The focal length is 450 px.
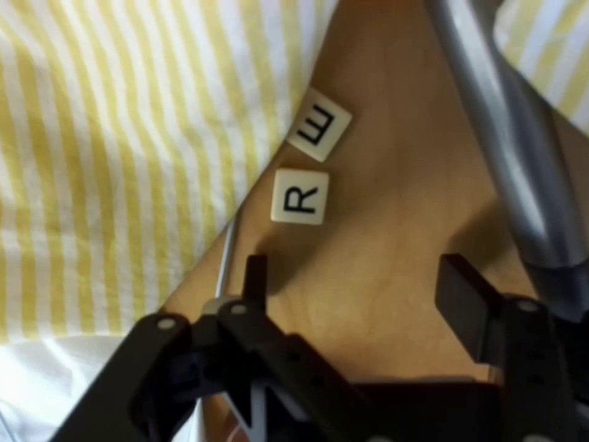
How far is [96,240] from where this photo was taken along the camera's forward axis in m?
0.144

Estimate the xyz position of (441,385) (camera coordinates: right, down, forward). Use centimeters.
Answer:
(3.1, 3.5, 9.7)

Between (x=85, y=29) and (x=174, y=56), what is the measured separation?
0.027m

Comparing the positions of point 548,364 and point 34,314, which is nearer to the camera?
point 548,364

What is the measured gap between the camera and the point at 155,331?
4.26 inches

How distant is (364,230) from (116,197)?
8.8 cm

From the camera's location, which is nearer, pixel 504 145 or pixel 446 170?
pixel 504 145

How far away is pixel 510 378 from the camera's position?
0.090m

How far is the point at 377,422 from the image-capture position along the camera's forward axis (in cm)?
7.4

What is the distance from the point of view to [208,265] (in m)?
0.167

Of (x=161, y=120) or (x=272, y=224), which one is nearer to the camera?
(x=161, y=120)

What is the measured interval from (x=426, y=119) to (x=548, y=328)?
77 mm

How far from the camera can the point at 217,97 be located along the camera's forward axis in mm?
119

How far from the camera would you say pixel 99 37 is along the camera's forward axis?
0.116 meters

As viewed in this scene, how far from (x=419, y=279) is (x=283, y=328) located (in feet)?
0.183

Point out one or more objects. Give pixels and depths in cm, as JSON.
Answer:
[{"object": "handle", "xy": [510, 141], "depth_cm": 13.4}, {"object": "bench", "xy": [368, 264], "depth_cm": 17.2}]

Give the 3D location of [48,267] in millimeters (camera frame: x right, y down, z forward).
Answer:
(-79, 15, 140)

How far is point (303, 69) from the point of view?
0.116 m
